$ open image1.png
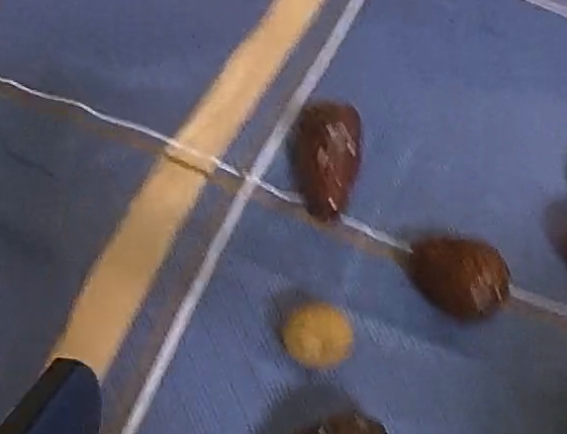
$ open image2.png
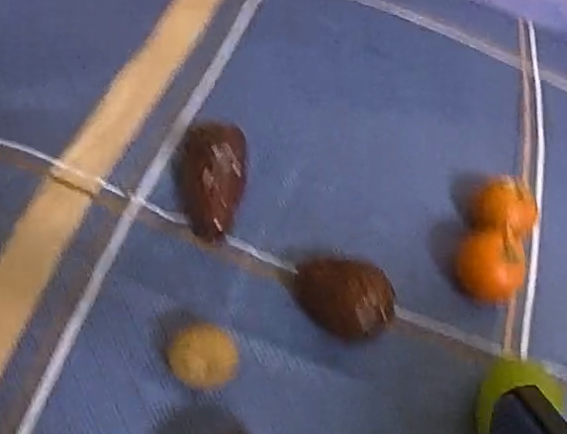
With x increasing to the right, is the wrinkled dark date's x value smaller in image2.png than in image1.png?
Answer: Yes.
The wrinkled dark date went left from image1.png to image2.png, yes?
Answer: Yes.
